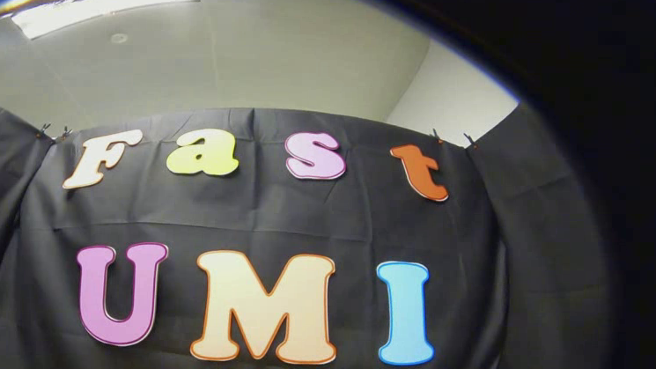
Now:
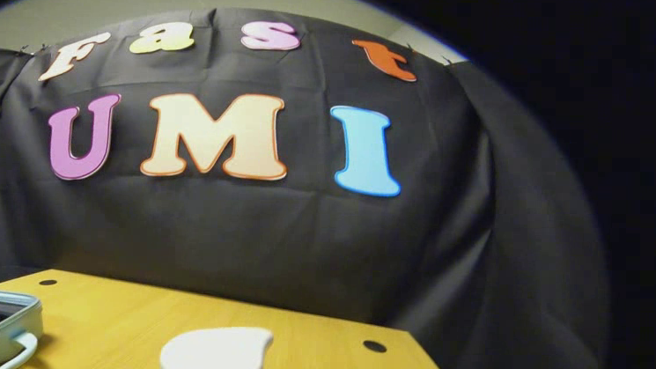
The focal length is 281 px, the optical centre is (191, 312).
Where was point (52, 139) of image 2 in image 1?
[82, 284]
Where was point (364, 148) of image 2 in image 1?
[405, 313]
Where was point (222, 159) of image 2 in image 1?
[275, 344]
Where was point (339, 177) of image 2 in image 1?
[383, 352]
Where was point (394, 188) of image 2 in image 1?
[428, 352]
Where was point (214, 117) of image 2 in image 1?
[267, 288]
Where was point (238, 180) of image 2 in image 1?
[290, 366]
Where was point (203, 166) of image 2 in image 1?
[257, 353]
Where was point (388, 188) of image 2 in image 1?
[424, 355]
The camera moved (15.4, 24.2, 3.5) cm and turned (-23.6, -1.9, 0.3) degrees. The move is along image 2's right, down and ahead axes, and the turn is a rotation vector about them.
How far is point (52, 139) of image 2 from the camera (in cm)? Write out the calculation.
In image 1: (82, 284)
Lens distortion: too large to triangulate
Depth by eye ≈ 69.8 cm
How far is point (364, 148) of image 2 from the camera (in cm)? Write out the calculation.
In image 1: (405, 313)
Lens distortion: too large to triangulate
Depth by eye ≈ 47.9 cm
